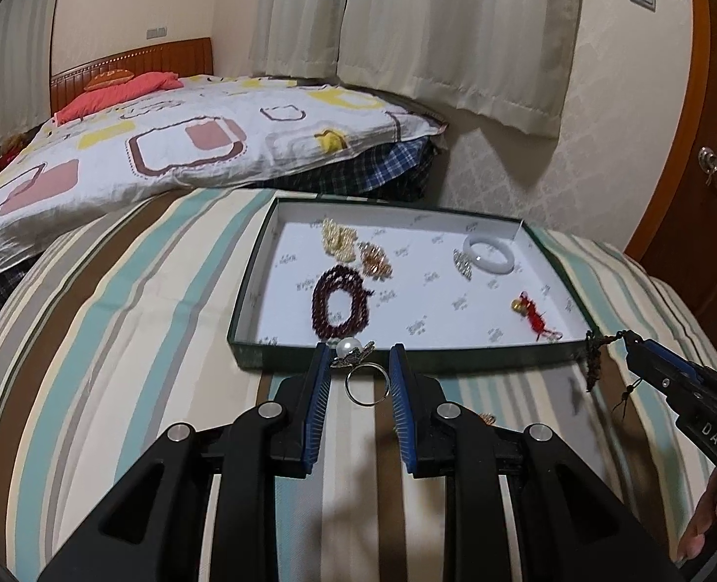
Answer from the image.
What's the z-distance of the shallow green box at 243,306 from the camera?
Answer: approximately 9 in
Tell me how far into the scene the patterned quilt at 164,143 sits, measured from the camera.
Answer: approximately 19 in
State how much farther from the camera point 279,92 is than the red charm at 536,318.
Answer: approximately 23 in
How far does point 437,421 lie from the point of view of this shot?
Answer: approximately 3 in
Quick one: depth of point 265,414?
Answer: approximately 3 in
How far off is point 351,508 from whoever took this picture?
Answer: approximately 6 in
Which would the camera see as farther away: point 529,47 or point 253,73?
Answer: point 253,73
